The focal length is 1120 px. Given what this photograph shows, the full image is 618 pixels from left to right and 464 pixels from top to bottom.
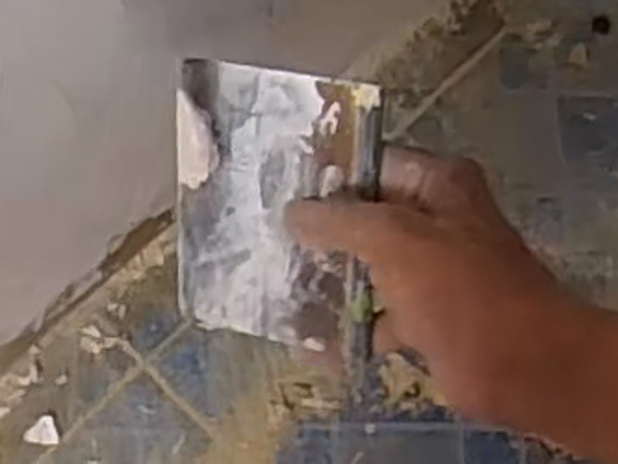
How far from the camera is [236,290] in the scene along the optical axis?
1.584ft

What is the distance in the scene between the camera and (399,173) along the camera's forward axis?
42.8cm

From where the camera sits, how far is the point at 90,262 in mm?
609

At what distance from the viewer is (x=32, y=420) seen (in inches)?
24.34

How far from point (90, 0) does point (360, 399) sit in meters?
0.30

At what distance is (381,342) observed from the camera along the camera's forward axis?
46.6 centimetres

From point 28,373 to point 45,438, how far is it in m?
0.04

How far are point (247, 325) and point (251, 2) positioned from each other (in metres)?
0.15

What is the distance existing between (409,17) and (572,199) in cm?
15.3

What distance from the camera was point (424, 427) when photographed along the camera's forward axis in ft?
2.05

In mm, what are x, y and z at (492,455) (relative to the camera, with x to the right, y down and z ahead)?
(101, 123, 622)

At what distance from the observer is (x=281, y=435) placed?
619mm

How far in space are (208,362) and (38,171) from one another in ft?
0.67

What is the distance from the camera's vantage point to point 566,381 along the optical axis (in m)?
0.37

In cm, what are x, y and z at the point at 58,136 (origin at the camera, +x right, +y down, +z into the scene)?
(-10.3, -3.9, 45.7)

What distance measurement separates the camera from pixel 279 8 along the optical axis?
0.55 meters

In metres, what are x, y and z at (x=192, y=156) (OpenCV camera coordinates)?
(-0.049, -0.031, 0.465)
